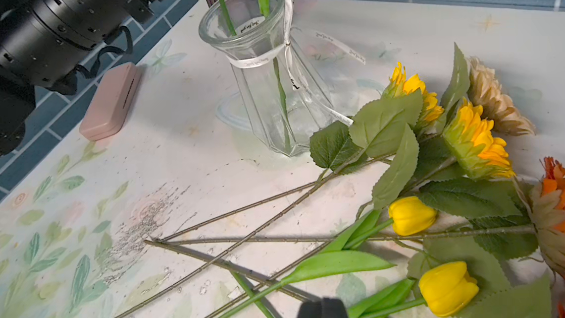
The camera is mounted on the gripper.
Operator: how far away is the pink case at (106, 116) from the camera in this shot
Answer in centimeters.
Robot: 58.4 cm
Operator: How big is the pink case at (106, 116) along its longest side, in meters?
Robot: 0.157 m
